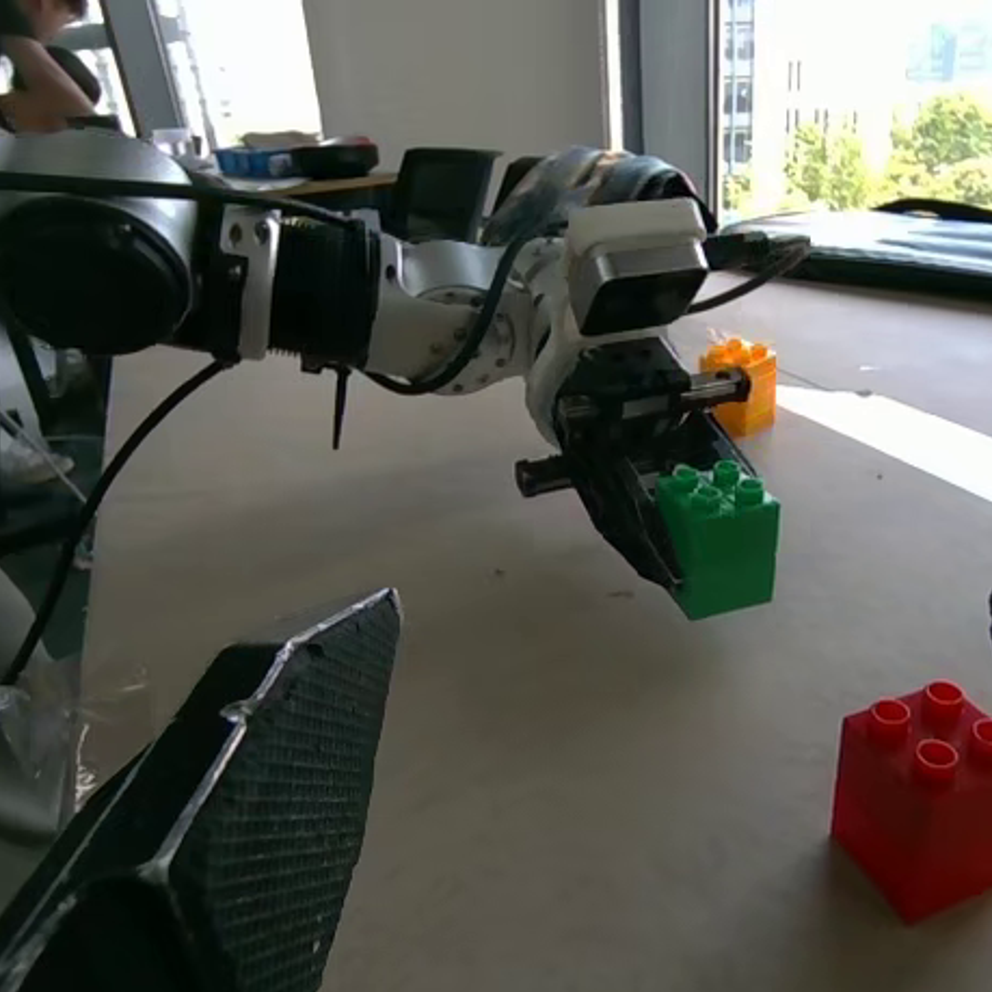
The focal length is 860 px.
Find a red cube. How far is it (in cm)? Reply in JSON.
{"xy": [930, 800], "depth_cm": 17.4}
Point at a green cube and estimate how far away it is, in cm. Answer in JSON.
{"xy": [722, 537], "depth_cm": 27.0}
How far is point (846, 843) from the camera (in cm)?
20.6
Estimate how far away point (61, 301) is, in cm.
29.4
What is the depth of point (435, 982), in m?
0.176
